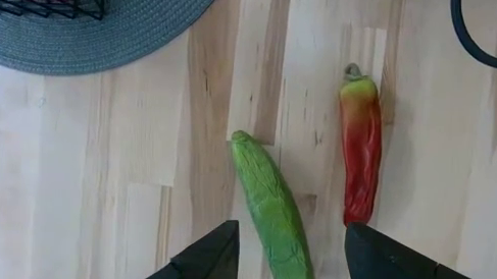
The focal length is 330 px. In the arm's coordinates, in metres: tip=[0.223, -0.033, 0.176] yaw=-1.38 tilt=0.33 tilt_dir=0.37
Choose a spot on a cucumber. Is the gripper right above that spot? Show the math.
Cucumber: at (275, 223)
Where the gripper would land: (293, 197)
Offset right in the picture ≈ -0.015 m
Offset up in the picture ≈ -0.020 m
Picture right, in the arm's axes = (cos(yaw), sin(yaw)) = (cos(-1.38), sin(-1.38)) = (0.190, -0.982)
Picture up, in the arm's axes = (-sin(yaw), cos(yaw)) = (0.982, 0.190)
Move = offset right × picture right + offset up × picture up = -0.015 × (0.190, -0.982) + (-0.020) × (0.982, 0.190) = (-0.022, 0.011) m
Target = tip + move = (0.223, -0.033) + (-0.022, 0.011) = (0.201, -0.022) m
Distance to move = √((-0.022)² + 0.011²) = 0.025 m
Lined up (within 0.02 m)? 0.025 ≥ 0.02, so no
